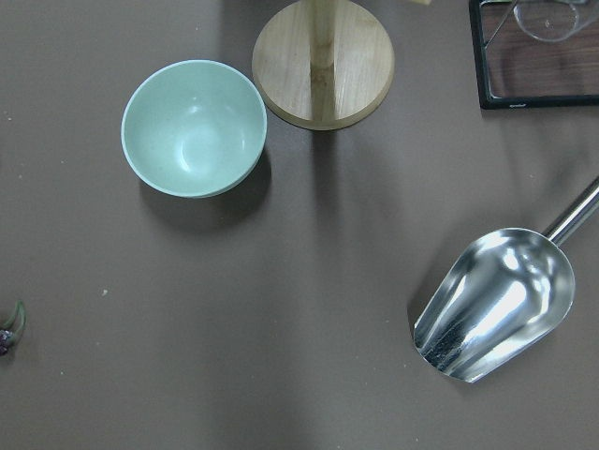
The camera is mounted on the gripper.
What's the depth of pixel (392, 328) in this frame?
[A] 16.0 inches [B] 28.5 inches
A
How much distance separates the camera from pixel (199, 435)?
[A] 8.1 inches [B] 15.5 inches
B
Compute the depth of pixel (13, 427) in camera coordinates.
[A] 15.8 inches [B] 7.8 inches
A
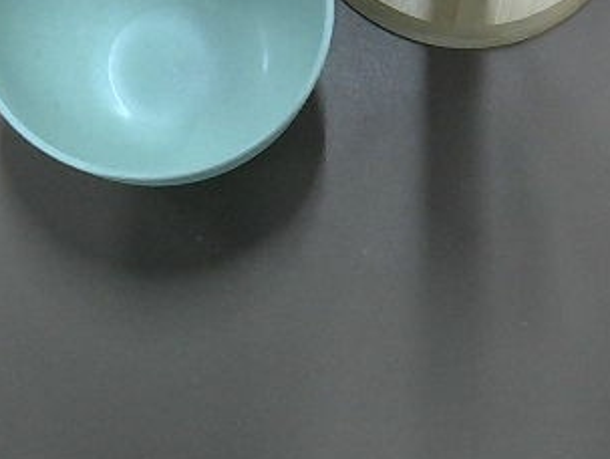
What's the depth of pixel (373, 311) in this frame?
[A] 122.2 inches [B] 60.8 inches [C] 30.2 inches [D] 15.0 inches
D
How much distance separates the camera from pixel (586, 232)?
[A] 32.0 inches [B] 139.8 inches [C] 15.3 inches [D] 66.8 inches
C
Compute the depth of pixel (31, 224) in camera coordinates.
[A] 15.5 inches [B] 31.7 inches [C] 10.9 inches [D] 22.2 inches
A
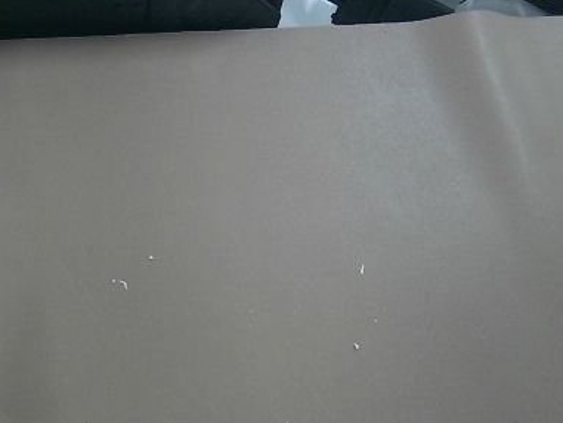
What's the depth of pixel (482, 284) in this frame?
[A] 19.7 inches [B] 32.9 inches
A
How much distance separates the camera from pixel (268, 43)?
[A] 21.2 inches [B] 12.8 inches
A
Compute the depth of pixel (248, 22) in camera coordinates.
[A] 13.4 inches [B] 21.4 inches
B
